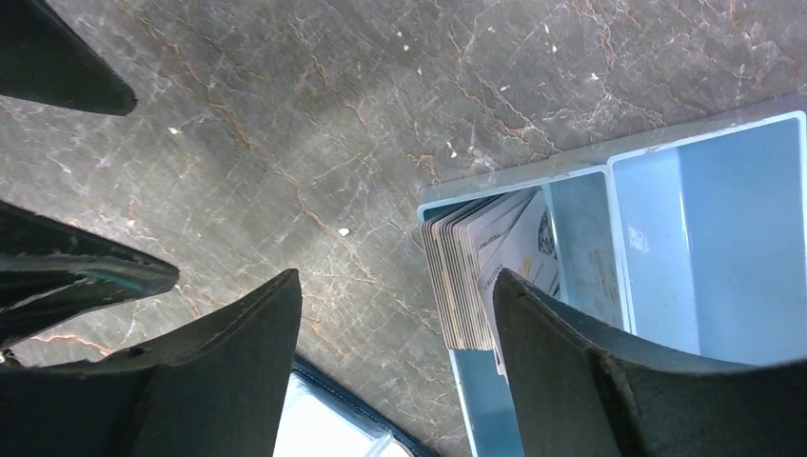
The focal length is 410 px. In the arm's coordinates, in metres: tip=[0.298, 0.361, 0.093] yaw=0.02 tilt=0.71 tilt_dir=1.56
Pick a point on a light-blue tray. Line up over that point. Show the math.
Light-blue tray: at (677, 199)
Where the gripper would land: (394, 233)
Gap right in the image ≈ 0.159 m
Gap up in the image ≈ 0.019 m
Image right, in the arm's axes = (cos(yaw), sin(yaw)) = (cos(0.02), sin(0.02)) = (1.000, 0.020)
Image up, in the arm's axes = (-sin(yaw), cos(yaw)) = (-0.020, 1.000)
Move = gap right * image right + gap up * image up = 0.159 * (1.000, 0.020) + 0.019 * (-0.020, 1.000) = (0.159, 0.022) m
Goal = tip + move = (0.298, 0.361) + (0.159, 0.022) = (0.457, 0.383) m
Distance to move = sqrt(0.159^2 + 0.022^2) = 0.161 m
Lined up to begin with (within 0.02 m)? 0.161 >= 0.02, so no
